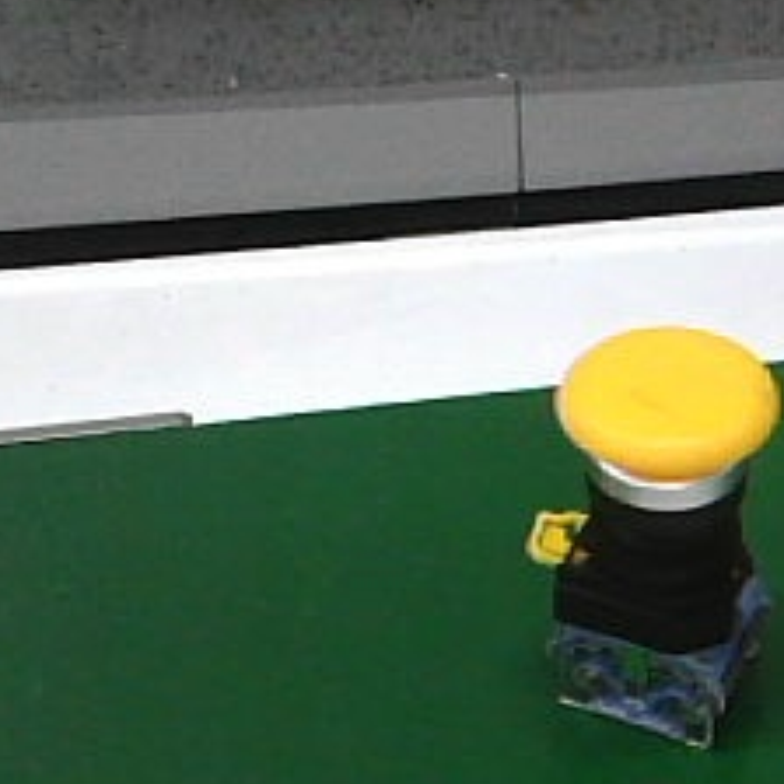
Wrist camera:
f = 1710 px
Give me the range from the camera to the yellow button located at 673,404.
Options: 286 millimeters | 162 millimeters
286 millimeters
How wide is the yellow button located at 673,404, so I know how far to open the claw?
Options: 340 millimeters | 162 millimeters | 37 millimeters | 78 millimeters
37 millimeters
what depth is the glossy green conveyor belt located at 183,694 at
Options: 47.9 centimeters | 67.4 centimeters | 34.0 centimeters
34.0 centimeters
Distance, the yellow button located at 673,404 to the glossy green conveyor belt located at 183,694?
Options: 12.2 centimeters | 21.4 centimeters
12.2 centimeters
